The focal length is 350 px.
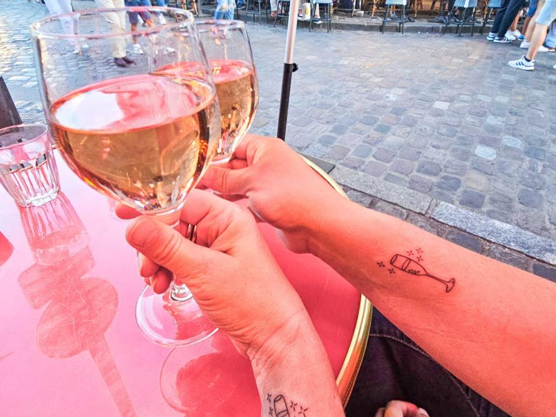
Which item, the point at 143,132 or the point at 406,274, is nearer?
the point at 143,132

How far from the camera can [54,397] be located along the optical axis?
2.60ft

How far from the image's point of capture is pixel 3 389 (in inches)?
31.4

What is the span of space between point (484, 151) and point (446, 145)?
42cm

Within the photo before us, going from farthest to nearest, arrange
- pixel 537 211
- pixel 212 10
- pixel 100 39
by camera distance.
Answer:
pixel 212 10, pixel 537 211, pixel 100 39

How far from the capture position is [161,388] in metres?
0.83

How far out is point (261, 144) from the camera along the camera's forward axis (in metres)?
1.28

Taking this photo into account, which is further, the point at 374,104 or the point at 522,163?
the point at 374,104

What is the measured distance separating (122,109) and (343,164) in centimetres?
331

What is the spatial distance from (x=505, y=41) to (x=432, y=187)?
8923 millimetres

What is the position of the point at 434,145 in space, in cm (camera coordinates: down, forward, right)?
(-78, 424, 192)

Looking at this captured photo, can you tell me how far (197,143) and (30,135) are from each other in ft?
3.65

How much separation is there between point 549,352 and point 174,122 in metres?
1.03

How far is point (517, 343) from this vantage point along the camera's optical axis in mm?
888

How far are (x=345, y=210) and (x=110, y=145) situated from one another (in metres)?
0.74

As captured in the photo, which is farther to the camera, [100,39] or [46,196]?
[46,196]

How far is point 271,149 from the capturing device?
1.25m

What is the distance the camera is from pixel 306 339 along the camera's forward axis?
0.88 m

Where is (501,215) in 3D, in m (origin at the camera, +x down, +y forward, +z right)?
(0.07, 3.11, 2.01)

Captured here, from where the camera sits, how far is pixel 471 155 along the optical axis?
403cm

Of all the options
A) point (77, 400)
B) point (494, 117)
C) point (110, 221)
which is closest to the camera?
point (77, 400)

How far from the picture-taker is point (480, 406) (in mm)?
1200

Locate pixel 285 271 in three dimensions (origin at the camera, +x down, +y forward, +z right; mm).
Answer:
(210, 1164, 25)
